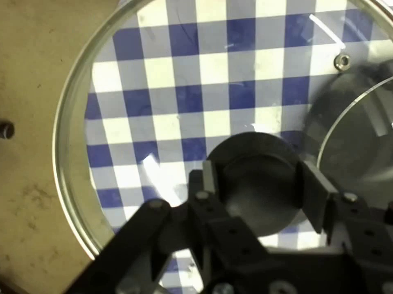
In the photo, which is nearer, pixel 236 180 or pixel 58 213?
pixel 236 180

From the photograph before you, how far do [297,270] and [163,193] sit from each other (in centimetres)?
47.3

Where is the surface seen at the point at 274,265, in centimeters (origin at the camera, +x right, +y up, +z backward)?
(2.1, -3.2, -8.0)

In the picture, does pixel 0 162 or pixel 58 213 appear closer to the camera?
pixel 0 162

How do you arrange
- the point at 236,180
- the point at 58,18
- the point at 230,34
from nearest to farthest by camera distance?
the point at 236,180, the point at 230,34, the point at 58,18

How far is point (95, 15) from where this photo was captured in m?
1.17

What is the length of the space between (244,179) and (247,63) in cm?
32.8

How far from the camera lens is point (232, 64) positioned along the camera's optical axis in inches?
17.54

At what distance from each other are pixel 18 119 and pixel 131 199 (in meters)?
1.06

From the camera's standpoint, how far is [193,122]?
0.49m

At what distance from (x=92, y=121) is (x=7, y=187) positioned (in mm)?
1287

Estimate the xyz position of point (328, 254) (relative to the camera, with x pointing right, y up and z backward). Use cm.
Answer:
(4.2, -3.5, -9.6)

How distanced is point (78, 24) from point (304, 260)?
4.281 feet

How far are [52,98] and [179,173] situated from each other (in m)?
1.01

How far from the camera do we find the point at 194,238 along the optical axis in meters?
0.12

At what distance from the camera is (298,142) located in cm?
49.5

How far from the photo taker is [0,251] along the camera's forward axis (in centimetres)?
167.9

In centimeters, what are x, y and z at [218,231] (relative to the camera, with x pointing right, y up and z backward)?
(0.7, -2.8, -9.7)

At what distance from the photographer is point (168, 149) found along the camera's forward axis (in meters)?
0.51

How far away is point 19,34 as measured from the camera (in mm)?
1207

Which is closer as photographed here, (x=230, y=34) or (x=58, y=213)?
(x=230, y=34)

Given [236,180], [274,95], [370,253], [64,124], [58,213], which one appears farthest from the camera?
[58,213]

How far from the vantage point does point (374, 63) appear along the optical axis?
43.7 centimetres
